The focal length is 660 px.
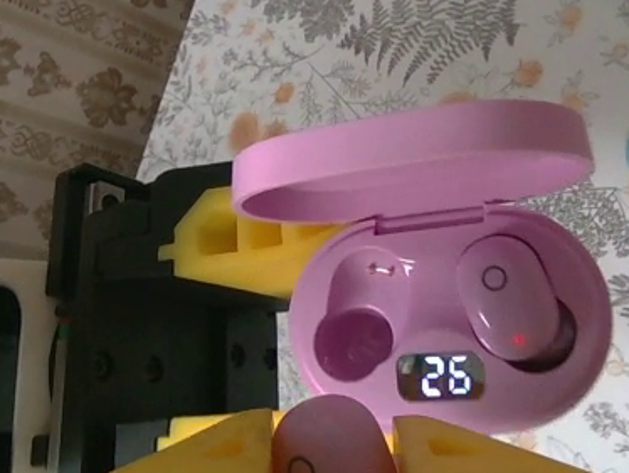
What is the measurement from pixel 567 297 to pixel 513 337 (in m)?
0.012

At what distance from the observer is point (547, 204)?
39.9 cm

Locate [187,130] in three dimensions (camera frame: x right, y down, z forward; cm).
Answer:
(-12.6, -10.5, 65.0)

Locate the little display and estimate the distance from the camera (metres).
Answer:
[441, 374], 0.117 metres

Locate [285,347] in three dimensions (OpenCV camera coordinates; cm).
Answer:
(-2.3, 8.6, 51.9)

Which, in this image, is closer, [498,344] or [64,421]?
[498,344]

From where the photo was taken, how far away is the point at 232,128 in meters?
0.605

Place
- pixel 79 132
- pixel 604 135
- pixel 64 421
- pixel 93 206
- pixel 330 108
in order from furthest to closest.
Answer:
pixel 79 132 → pixel 330 108 → pixel 604 135 → pixel 93 206 → pixel 64 421

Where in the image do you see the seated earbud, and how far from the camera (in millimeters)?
(513, 298), 109 millimeters

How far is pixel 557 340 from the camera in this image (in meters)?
0.111

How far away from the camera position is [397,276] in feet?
0.417

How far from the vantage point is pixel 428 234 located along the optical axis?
122 mm

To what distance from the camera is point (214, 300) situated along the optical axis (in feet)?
0.575

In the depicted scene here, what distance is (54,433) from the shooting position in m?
0.153

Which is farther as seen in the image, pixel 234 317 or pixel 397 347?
pixel 234 317

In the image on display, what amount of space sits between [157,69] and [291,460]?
2.416 ft

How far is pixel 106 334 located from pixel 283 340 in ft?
1.207

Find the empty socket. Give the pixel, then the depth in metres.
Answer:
(350, 340), 0.130 metres

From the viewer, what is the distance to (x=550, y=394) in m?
0.110

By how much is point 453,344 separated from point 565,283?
22mm
